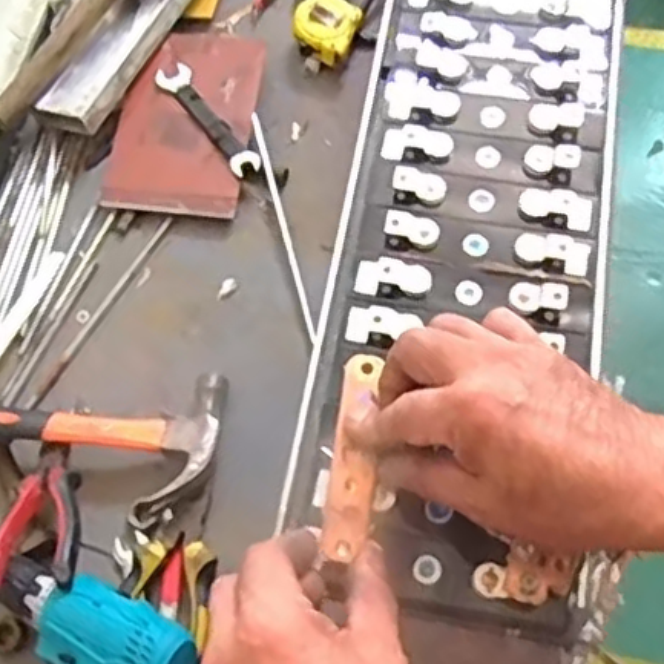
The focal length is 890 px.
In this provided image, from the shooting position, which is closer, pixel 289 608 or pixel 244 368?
pixel 289 608

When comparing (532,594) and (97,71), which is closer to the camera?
(532,594)

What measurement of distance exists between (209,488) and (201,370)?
11.3 centimetres

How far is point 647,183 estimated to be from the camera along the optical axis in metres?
1.698

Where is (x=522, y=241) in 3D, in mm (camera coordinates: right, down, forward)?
(107, -51, 505)

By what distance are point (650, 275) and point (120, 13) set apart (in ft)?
3.499

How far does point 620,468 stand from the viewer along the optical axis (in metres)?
0.361

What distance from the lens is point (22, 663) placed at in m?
0.705

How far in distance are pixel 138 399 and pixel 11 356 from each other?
0.415 feet

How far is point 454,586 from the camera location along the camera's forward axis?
0.430 m

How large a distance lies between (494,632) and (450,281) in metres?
0.186

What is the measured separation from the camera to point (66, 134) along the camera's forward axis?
2.914ft

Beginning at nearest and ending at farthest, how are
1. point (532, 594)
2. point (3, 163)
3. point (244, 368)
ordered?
point (532, 594) < point (244, 368) < point (3, 163)

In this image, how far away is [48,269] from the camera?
850mm

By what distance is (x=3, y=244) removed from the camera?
860 millimetres

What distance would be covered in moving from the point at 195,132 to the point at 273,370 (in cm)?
26.5

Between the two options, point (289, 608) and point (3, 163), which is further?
point (3, 163)

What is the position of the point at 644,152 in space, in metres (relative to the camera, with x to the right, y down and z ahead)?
(0.601, -0.345, 1.721)

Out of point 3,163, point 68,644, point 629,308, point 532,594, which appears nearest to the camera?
point 532,594

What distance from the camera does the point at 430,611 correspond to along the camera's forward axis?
1.391ft

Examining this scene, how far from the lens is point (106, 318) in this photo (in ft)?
2.724

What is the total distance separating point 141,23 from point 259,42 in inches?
4.85

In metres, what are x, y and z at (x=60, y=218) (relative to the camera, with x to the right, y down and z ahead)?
(-0.264, -0.110, 0.866)
